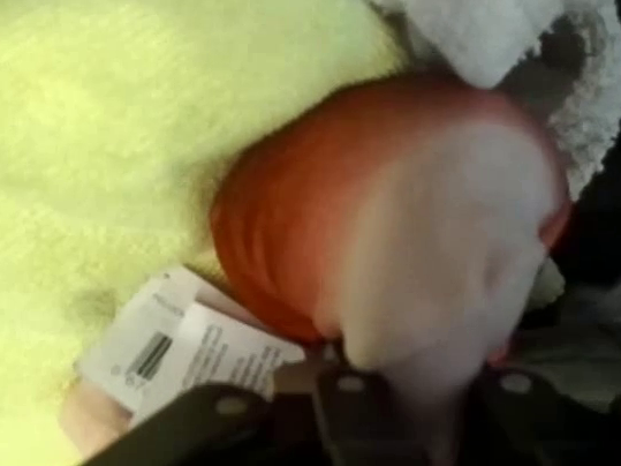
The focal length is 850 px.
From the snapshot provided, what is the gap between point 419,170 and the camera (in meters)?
0.13

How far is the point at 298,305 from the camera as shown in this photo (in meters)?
0.14

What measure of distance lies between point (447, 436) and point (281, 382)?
0.094 ft

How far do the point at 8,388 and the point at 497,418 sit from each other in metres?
0.10

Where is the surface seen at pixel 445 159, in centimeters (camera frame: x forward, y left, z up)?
(12.9, -2.0, 1.1)

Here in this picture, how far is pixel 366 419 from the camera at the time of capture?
4.66 inches

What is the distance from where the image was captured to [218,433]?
0.11 meters

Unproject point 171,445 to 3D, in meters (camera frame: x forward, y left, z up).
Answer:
(0.109, 0.018, -0.028)

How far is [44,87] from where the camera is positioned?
0.408ft

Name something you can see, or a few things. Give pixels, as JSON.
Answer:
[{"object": "white printed tag", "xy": [153, 351]}]

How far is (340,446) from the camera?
105 millimetres

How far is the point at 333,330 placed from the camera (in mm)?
135

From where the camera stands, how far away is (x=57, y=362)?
0.16 meters
